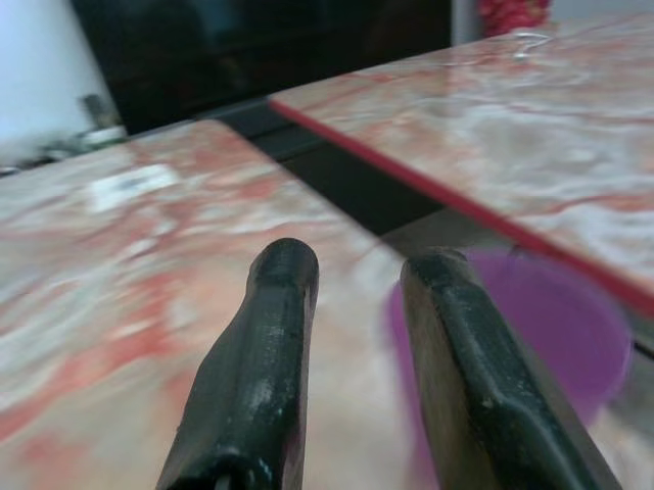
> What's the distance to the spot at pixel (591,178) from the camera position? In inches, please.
13.3 inches
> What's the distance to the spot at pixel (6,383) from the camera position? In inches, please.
10.0 inches
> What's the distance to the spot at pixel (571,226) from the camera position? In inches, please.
11.3 inches
